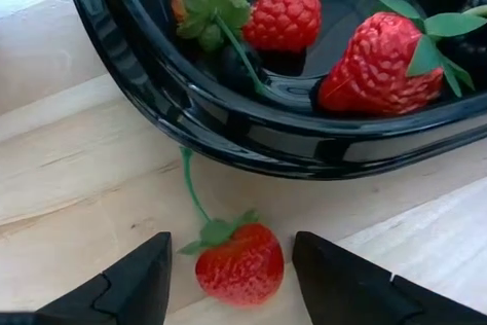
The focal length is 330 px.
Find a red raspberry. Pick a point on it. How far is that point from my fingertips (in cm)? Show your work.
Where the fingertips would meet: at (225, 246), depth ≈ 11.0 cm
Red raspberry: at (282, 29), depth ≈ 11.5 cm
Forward = object depth − fingertip depth = 11.5 − 11.0 = 0.5 cm
Right of the fingertips ≈ 2.0 cm
Down from the fingertips ≈ -7.4 cm
Total distance = √(forward² + right² + down²) = √(0.5² + 2.0² + (-7.4)²) = 7.7 cm
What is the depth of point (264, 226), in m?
0.11
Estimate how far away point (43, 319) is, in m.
0.04
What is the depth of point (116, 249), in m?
0.12
